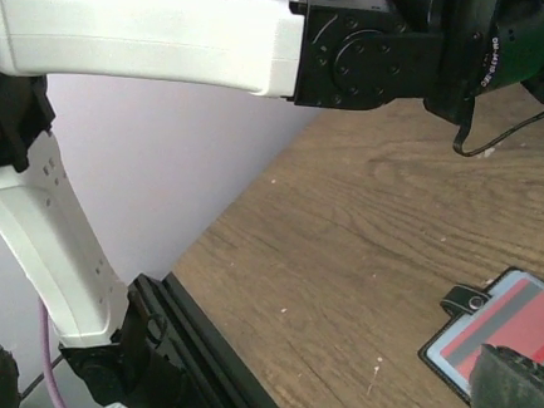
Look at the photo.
Does pixel <99, 304> lie farther from the camera than pixel <342, 137>? Write 1 for yes and 0 for no.
0
Is pixel <114, 301> out past 100 centimeters from the camera? Write 1 for yes and 0 for no.
0
I want to know how far pixel <99, 304> is from pixel <505, 4>. (Unit: centimeters)
Roughly 36.5 centimeters in a straight line.
